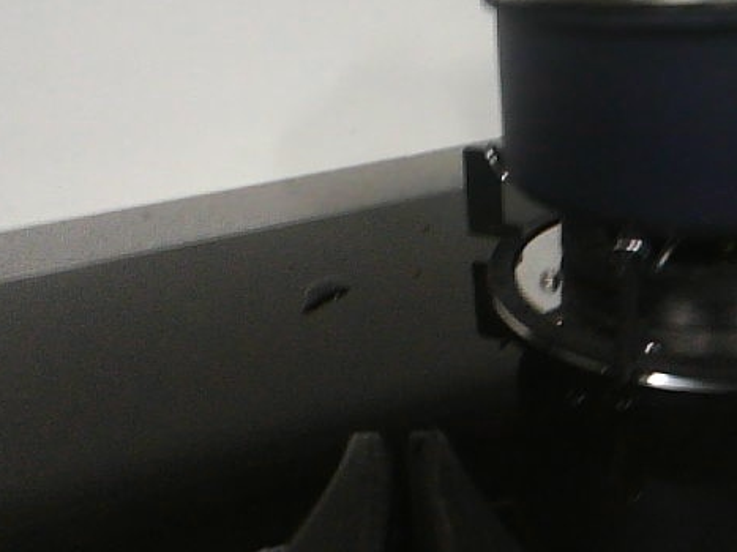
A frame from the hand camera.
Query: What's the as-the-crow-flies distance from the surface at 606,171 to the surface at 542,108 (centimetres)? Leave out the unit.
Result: 3.4
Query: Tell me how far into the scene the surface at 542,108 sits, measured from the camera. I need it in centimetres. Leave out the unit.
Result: 28.8
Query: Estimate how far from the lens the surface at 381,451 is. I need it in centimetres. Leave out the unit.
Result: 10.5
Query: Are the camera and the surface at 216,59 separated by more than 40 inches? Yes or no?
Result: no
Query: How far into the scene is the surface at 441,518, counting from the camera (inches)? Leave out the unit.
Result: 3.4
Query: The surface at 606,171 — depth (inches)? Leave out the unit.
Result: 10.9
